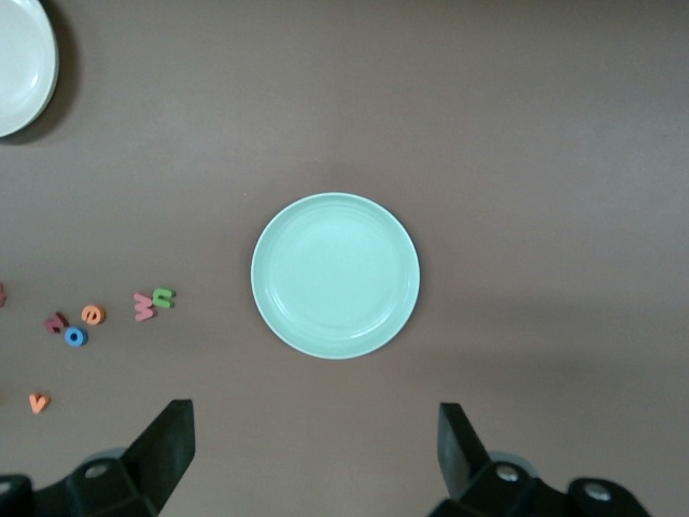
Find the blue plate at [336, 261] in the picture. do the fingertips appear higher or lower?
lower
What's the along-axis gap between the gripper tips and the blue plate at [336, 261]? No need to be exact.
0.35 metres
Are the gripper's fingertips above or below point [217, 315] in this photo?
below
